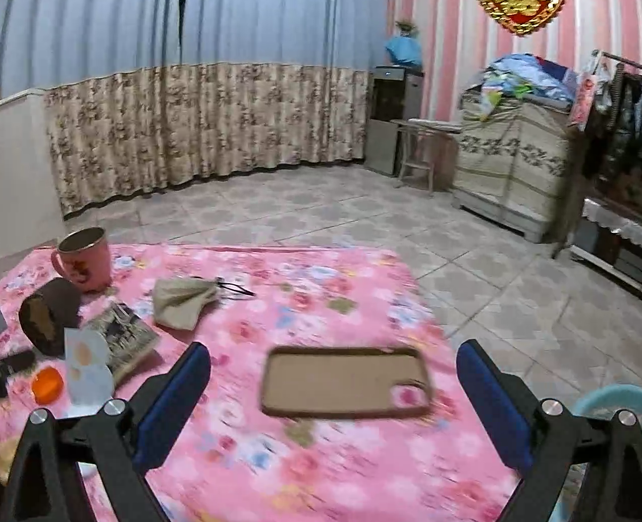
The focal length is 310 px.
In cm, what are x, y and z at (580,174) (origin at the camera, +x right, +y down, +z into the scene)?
(165.7, -54.5, 141.9)

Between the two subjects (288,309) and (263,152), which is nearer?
(288,309)

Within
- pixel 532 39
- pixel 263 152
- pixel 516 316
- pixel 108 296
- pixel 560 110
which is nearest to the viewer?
pixel 108 296

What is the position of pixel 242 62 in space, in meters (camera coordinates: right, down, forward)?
(-0.623, -1.528, 2.003)

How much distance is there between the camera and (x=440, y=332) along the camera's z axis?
0.324m

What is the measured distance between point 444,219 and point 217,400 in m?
1.908

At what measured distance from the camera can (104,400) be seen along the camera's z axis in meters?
0.209

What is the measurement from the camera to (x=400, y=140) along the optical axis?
254.8cm

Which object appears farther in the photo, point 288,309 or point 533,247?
point 533,247

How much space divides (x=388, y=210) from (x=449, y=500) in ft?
6.218

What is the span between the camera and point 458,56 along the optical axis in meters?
2.027

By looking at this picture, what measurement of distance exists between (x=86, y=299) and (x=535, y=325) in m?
1.353

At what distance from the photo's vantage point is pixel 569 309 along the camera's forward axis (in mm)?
1070

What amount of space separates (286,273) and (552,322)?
1.185 m

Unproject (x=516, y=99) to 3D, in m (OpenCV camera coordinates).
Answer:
(1.177, -0.975, 1.429)

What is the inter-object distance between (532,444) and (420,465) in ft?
0.583

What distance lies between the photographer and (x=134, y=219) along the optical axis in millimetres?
1690

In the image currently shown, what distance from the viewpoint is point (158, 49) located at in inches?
61.84

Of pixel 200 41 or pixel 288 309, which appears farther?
pixel 200 41

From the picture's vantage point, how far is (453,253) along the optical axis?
1485 millimetres

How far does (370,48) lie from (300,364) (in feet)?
10.122

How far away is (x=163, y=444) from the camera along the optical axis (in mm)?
66

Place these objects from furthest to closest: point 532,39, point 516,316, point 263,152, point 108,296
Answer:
point 263,152 > point 532,39 > point 516,316 > point 108,296
